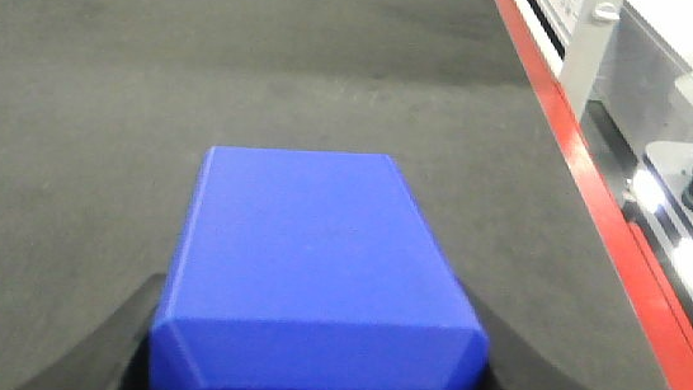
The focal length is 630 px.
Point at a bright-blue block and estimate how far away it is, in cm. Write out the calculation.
Position in the image: (316, 327)
Opposite edges: (155, 318), (475, 318)
Span in pixels = 475 - 155 = 320 px
Real span ~ 4.6 cm
Depth = focal length * real span / span in pixels = 630 * 4.6 / 320 = 9.1 cm
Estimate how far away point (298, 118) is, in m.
0.654
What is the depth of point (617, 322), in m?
0.451
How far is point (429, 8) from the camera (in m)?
0.930
